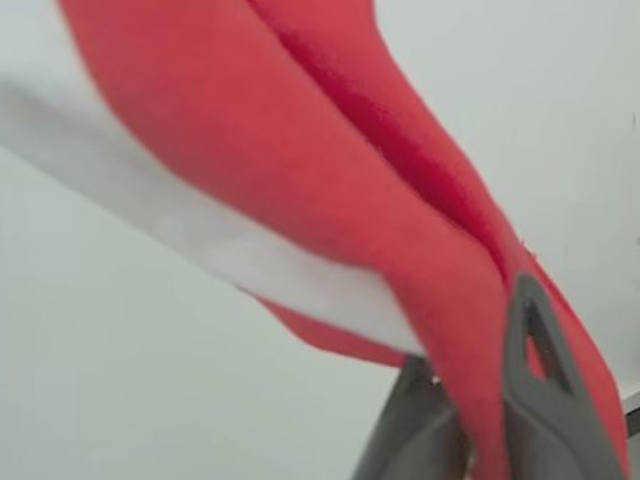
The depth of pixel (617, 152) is 58.3 cm.
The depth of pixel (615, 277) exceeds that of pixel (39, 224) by 14.2 cm.
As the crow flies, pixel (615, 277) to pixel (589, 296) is 3.6 cm.
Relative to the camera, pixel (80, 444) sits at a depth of 54.9 cm.
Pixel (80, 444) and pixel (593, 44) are 52.2 cm apart.
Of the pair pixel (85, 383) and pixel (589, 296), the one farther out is pixel (589, 296).
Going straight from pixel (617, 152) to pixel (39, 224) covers 47.0 cm.
